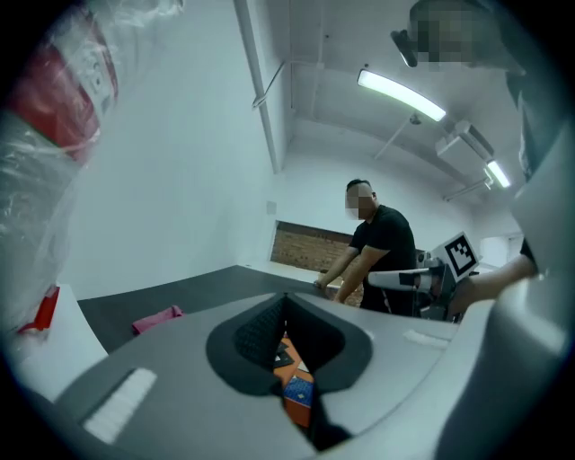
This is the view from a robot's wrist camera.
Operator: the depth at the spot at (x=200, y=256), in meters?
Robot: 0.673 m.
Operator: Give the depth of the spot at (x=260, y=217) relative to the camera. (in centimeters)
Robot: 162.9 cm.
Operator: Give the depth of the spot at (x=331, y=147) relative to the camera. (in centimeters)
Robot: 208.7 cm.
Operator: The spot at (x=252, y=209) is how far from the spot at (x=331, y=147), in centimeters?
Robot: 184.4 cm.
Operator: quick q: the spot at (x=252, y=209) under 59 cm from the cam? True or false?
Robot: False.
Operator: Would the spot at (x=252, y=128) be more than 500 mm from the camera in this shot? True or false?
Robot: True.
